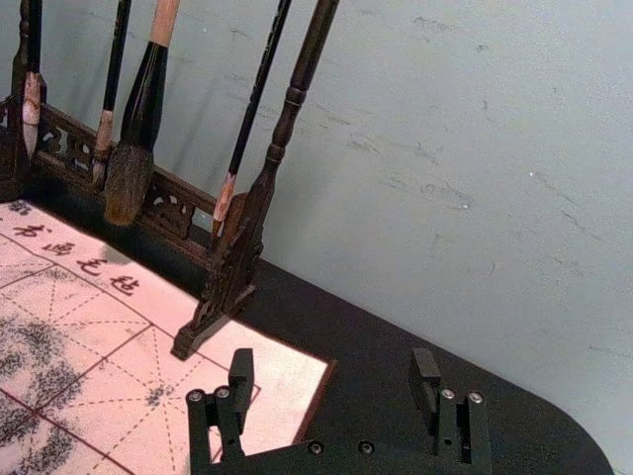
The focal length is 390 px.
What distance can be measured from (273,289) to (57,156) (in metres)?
0.25

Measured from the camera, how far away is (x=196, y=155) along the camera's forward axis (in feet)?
1.45

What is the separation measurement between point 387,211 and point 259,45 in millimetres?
209

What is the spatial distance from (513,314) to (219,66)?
1.300 ft

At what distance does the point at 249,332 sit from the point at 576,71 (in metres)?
0.35

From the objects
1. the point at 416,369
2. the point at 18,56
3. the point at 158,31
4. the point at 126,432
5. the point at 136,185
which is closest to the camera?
the point at 416,369

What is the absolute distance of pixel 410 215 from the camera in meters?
0.39

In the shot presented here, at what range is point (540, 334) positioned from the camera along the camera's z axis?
39.2 centimetres

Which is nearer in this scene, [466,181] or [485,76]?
[485,76]

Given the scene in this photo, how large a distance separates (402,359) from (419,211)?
0.483 ft

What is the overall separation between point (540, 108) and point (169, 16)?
1.000 ft

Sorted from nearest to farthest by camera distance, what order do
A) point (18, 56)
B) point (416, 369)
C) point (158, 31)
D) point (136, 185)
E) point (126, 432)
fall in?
point (416, 369) < point (126, 432) < point (158, 31) < point (136, 185) < point (18, 56)

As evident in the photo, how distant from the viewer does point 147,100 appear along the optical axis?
0.28m

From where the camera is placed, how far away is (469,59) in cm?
34.0

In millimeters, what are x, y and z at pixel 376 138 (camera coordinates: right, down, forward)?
(61, -98, 381)

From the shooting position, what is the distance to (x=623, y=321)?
0.37m

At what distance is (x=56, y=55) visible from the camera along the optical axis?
18.07 inches

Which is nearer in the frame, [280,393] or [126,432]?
[126,432]

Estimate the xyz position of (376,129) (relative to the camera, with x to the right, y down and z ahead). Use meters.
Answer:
(0.061, -0.106, 0.379)

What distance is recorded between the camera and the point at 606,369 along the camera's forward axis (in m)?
0.38

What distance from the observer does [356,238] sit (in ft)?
1.35

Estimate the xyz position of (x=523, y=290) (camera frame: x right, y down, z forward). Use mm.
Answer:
(208, 52, 384)

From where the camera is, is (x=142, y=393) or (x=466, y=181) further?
(x=466, y=181)
